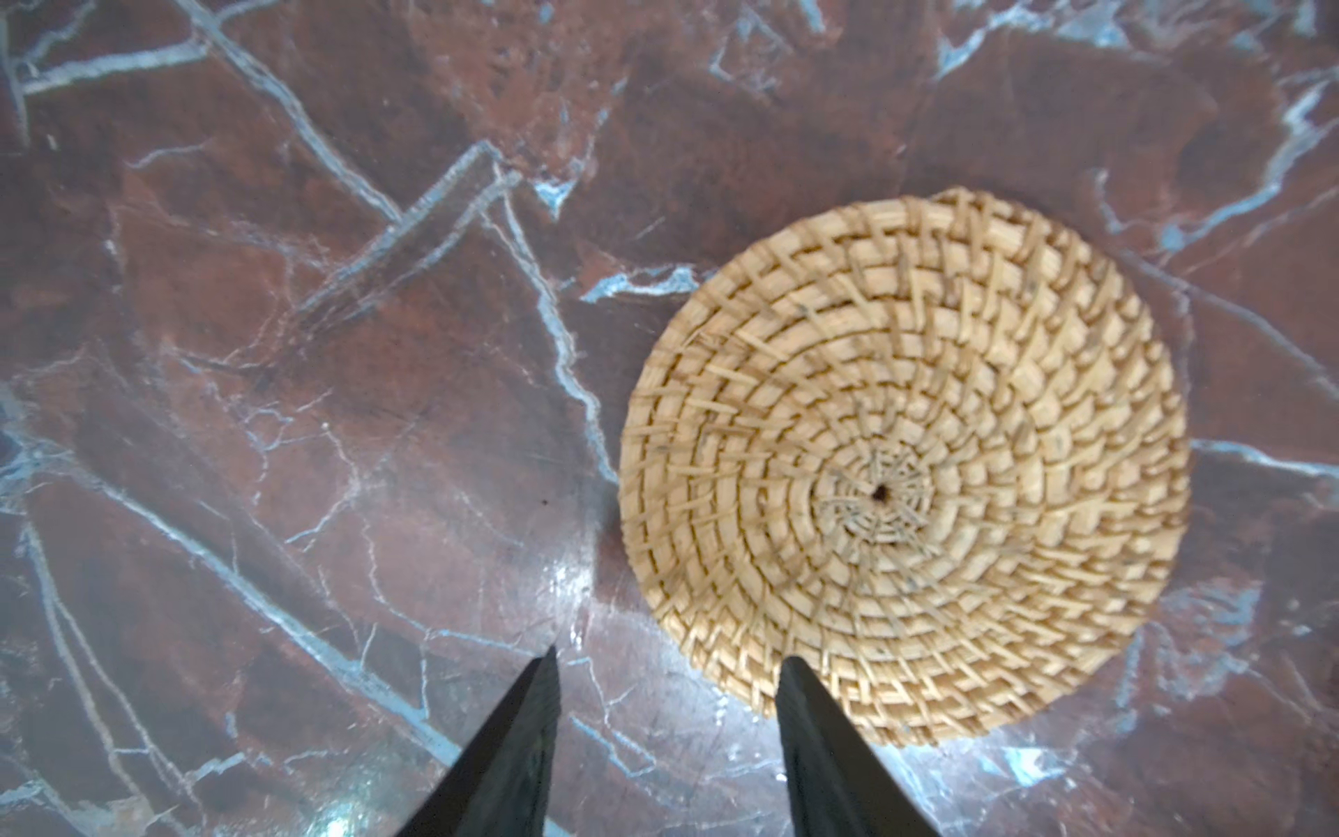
the rattan coaster grip opening:
0.106 m.
